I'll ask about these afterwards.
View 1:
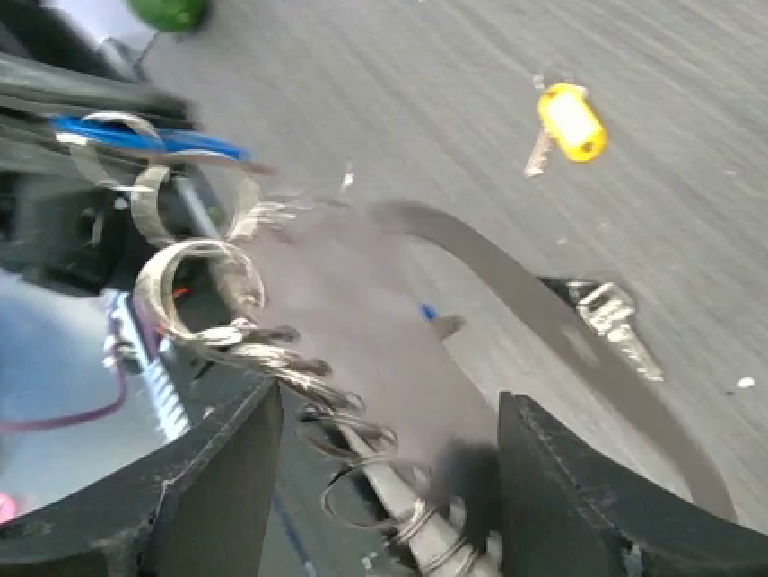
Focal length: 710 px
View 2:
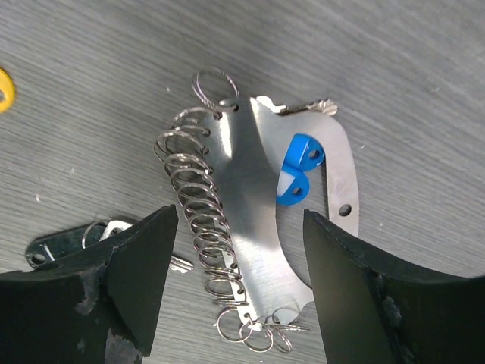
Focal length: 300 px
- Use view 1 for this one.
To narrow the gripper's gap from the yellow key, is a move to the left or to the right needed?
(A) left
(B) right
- (B)
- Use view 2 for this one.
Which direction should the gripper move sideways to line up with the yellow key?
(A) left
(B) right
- (A)
